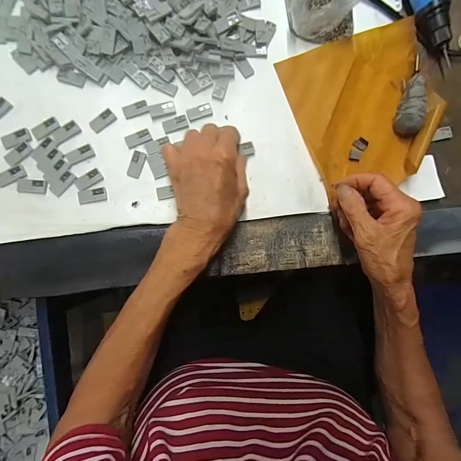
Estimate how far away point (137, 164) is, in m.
0.293
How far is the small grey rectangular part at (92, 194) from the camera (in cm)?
28.6
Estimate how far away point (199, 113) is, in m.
0.306
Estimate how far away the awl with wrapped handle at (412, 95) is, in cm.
31.6
